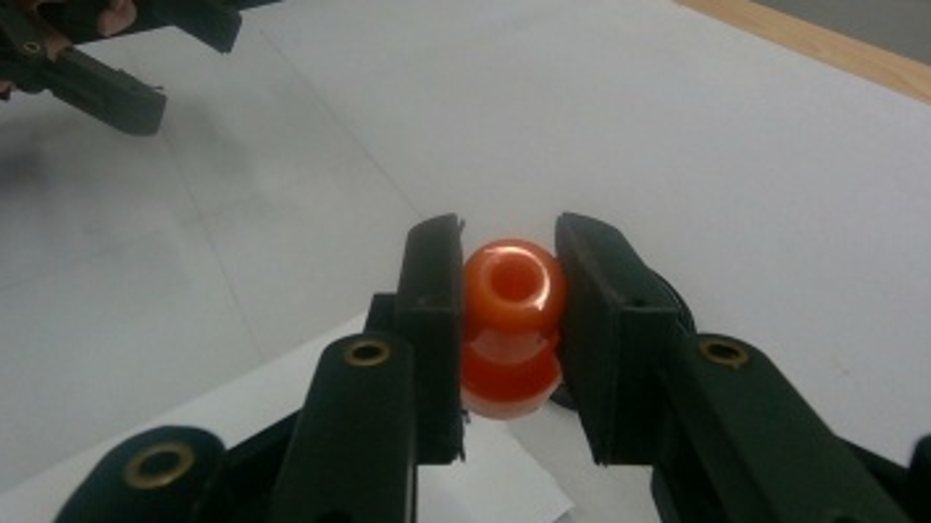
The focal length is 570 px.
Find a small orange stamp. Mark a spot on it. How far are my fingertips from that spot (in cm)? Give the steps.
Where the fingertips would meet: at (504, 264), depth ≈ 11.2 cm
Small orange stamp: at (508, 332), depth ≈ 9.0 cm
Forward = object depth − fingertip depth = 9.0 − 11.2 = -2.2 cm
Right of the fingertips ≈ -0.1 cm
Down from the fingertips ≈ 1.0 cm
Distance = √(forward² + right² + down²) = √((-2.2)² + (-0.1)² + 1.0²) = 2.4 cm
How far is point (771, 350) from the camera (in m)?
0.214
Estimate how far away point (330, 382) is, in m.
0.063
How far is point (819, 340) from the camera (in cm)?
21.7
